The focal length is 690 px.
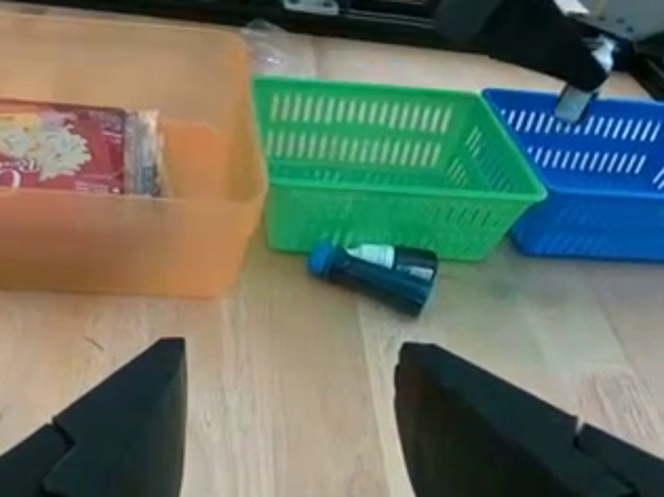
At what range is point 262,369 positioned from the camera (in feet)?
1.042

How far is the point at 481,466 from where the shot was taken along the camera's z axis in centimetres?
8.0

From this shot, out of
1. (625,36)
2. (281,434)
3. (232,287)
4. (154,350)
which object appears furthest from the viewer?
(625,36)

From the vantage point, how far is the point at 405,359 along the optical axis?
10.2cm

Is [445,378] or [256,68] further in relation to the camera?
[256,68]

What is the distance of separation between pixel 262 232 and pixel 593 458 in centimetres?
33.0

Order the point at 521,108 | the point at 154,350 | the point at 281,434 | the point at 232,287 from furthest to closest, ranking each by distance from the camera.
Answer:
the point at 521,108, the point at 232,287, the point at 281,434, the point at 154,350

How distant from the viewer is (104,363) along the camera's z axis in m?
0.300

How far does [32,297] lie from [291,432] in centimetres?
14.4

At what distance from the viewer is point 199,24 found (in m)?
0.590

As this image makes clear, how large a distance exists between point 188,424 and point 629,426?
206 mm

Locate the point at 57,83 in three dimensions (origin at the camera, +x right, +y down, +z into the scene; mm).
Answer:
(-186, -112, 436)

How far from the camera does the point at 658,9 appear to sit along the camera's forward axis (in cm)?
327.0

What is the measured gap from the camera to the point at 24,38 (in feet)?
1.358

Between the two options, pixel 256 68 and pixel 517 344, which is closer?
pixel 517 344

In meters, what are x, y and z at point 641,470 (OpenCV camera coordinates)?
(0.028, 0.021, 0.069)

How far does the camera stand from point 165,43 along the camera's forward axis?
1.429 feet

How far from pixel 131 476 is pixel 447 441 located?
0.133ft

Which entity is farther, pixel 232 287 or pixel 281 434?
pixel 232 287

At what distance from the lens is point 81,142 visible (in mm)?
358

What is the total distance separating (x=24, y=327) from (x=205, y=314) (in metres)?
0.088

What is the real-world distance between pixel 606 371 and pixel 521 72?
1.133 feet

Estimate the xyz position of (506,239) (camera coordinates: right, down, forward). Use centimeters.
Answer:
(10.3, -0.6, 43.6)
